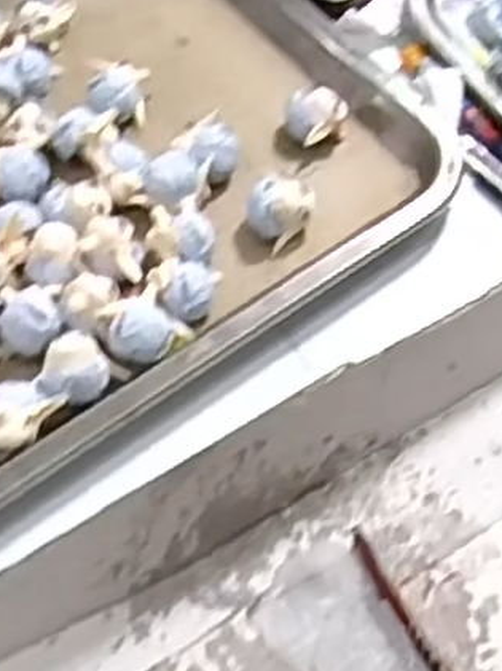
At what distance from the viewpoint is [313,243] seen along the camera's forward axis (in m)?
0.410

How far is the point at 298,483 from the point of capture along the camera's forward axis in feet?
1.128

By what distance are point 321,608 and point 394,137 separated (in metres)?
0.209

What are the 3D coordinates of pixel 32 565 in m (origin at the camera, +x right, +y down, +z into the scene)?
(-0.066, 0.069, 0.303)

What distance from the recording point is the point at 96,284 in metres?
0.373

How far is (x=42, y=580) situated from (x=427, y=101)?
0.857 ft

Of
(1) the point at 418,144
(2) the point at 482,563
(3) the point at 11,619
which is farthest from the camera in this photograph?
(1) the point at 418,144

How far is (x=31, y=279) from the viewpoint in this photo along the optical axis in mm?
387

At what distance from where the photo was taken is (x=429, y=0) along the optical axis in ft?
1.513

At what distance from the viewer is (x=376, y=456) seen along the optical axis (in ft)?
1.178

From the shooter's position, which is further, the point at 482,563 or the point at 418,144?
the point at 418,144

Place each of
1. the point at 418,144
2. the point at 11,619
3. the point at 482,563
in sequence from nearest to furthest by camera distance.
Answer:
the point at 11,619 < the point at 482,563 < the point at 418,144

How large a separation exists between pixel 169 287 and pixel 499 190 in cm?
15.3

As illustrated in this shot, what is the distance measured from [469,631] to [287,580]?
0.062m

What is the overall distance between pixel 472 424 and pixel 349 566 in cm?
7.2

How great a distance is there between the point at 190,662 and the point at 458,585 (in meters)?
0.093

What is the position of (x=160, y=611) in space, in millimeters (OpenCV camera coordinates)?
(-30, 91, 335)

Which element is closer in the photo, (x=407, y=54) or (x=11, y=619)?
(x=11, y=619)

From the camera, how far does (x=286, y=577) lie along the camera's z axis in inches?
13.34

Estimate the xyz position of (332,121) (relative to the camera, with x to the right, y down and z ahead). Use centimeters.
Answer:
(3.6, -9.4, 42.5)

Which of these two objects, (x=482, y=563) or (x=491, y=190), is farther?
(x=491, y=190)

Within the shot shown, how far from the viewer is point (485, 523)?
0.352 m

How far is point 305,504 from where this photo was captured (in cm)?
35.4
